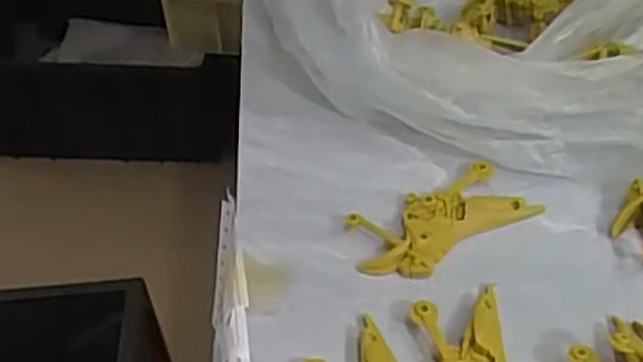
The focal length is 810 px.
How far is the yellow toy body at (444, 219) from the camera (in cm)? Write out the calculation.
Edge pixels: (358, 270), (526, 200)
Real size ≈ 9.9 cm
Size in the image = √((526 - 358)² + (270 - 200)²) = 182 px
Distance from the camera = focal length · real size / size in the image = 810 · 9.9 / 182 = 44.1 cm
